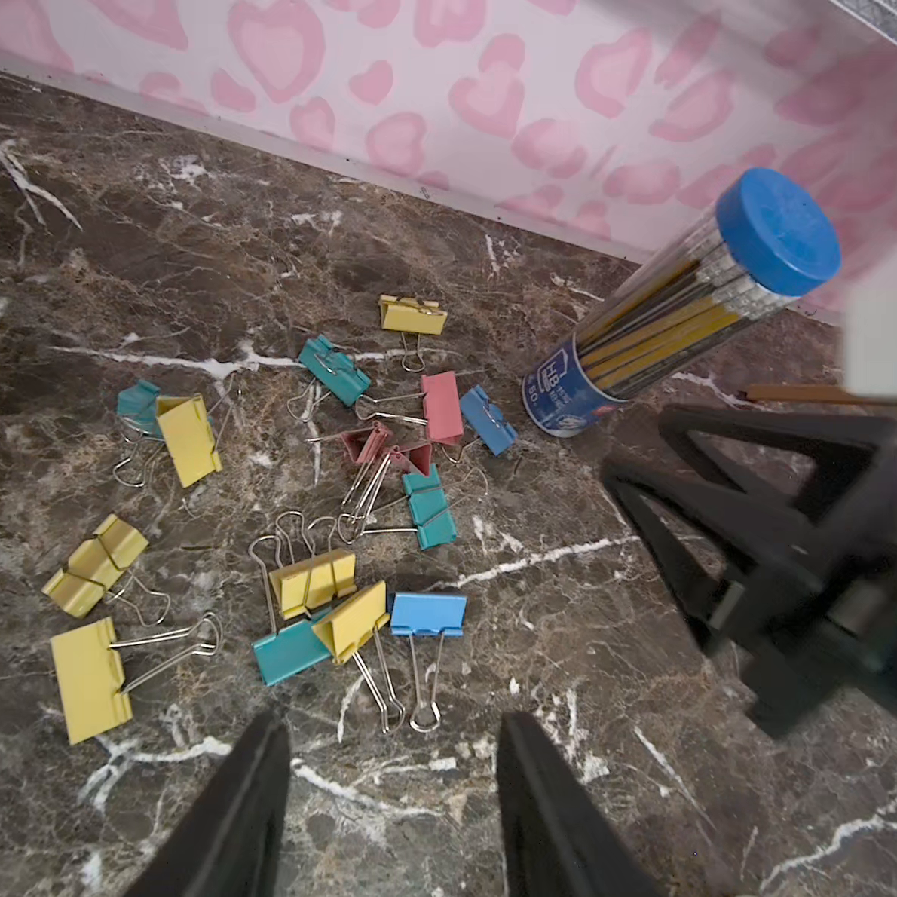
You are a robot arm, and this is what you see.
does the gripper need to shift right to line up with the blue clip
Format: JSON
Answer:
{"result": true}
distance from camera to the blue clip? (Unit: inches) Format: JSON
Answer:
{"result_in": 13.0}
